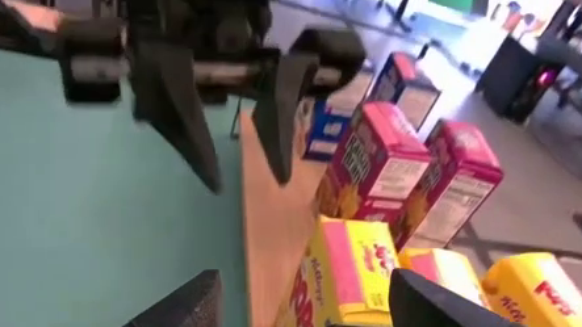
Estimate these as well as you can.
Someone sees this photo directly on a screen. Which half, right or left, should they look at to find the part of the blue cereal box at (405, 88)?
right
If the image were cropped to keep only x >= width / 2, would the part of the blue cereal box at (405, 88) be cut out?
no
